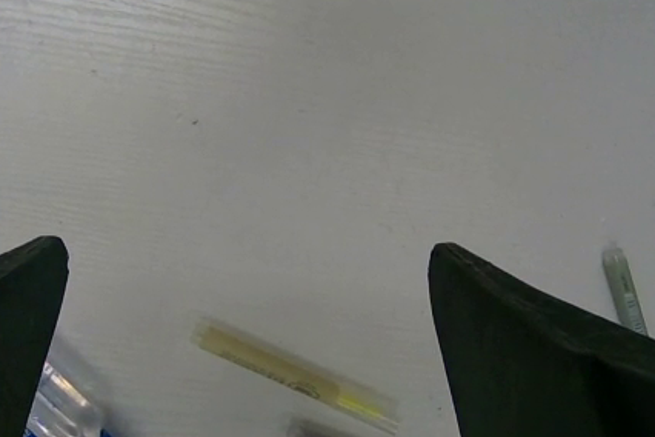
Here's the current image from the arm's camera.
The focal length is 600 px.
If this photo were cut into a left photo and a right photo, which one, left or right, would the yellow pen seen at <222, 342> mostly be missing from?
right
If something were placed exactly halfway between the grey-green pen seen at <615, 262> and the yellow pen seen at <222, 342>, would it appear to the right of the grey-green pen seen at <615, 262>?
no
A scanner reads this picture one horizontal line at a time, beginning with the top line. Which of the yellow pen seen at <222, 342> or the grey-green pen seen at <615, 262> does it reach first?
the grey-green pen
